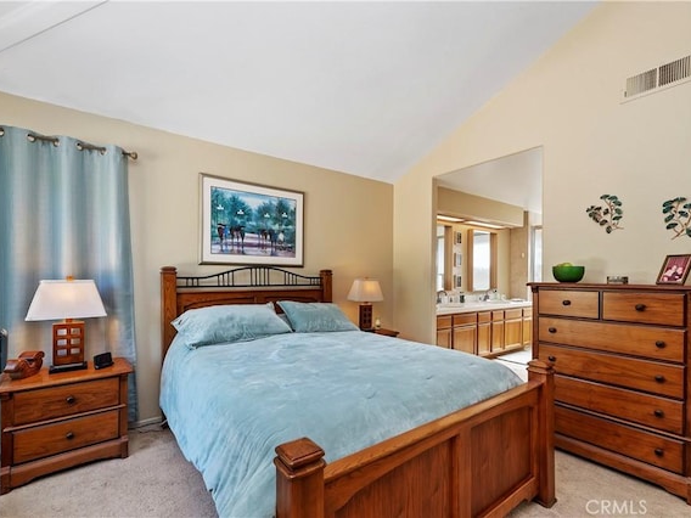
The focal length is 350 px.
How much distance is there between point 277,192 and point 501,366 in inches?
104

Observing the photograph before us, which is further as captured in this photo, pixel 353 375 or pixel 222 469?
pixel 353 375

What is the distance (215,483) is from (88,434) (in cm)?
152

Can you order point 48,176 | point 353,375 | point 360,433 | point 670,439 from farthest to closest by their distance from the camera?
1. point 48,176
2. point 670,439
3. point 353,375
4. point 360,433

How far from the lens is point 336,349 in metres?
2.43

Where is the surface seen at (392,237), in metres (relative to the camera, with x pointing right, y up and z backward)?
(0.64, 0.29, -4.76)

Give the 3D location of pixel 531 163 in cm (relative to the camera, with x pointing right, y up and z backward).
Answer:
(214, 110, -406)

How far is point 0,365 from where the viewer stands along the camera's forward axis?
1167 millimetres

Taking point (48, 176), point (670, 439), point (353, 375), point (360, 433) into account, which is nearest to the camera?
point (360, 433)

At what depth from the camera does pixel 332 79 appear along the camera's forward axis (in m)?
3.00

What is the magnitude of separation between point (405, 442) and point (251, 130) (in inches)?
118

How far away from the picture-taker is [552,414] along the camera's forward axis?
196 centimetres

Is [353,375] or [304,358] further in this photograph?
[304,358]

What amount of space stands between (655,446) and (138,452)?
11.2 feet

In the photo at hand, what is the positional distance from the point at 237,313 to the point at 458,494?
198 cm

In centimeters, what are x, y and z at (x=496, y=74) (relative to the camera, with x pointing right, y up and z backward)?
(144, 176, -335)

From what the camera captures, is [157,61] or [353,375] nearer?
[353,375]

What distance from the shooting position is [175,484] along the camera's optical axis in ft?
6.96

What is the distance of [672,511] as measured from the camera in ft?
6.41

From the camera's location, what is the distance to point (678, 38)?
2477 millimetres

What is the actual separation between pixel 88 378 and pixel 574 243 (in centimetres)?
380

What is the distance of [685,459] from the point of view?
206 cm

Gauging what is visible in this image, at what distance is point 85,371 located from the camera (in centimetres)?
236
